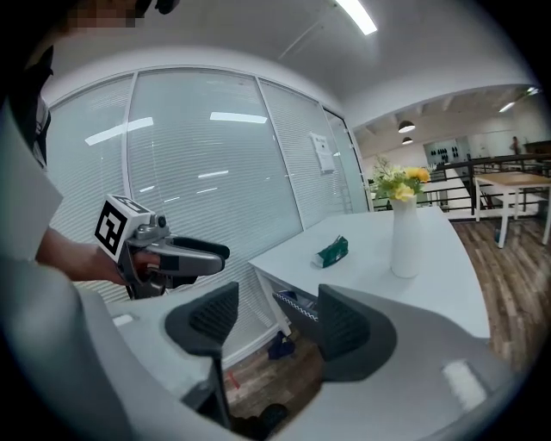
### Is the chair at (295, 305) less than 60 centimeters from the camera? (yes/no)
yes

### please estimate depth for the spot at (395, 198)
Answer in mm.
approximately 259 millimeters

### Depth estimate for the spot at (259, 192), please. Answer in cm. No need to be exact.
approximately 93 centimeters

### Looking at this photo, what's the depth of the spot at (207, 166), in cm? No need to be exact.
approximately 72 centimeters

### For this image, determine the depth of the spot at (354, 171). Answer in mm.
approximately 2050 millimeters

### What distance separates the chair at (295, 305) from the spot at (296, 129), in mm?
approximately 1509 millimeters

